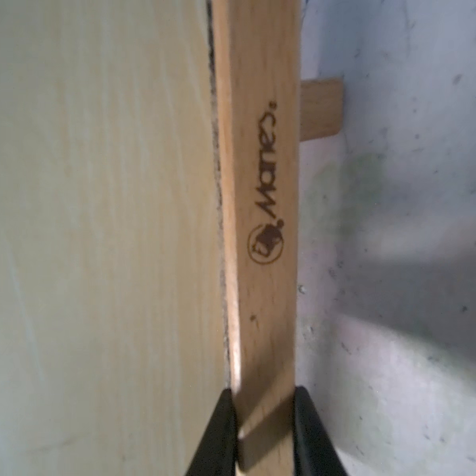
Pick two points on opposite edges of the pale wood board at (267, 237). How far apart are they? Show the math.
Actual size ~ 2.0 cm
Opposite edges: (224, 237), (296, 237)
Size in pixels = 296 - 224 = 72 px
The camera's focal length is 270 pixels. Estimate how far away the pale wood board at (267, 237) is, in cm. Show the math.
Depth = focal length * actual size / size in pixels = 270 * 2.0 / 72 = 7.5 cm
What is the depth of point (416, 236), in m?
0.094
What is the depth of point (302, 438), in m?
0.071
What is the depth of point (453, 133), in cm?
8.2
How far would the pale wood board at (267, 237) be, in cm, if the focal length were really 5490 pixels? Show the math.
Depth = focal length * actual size / size in pixels = 5490 * 2.0 / 72 = 152.5 cm
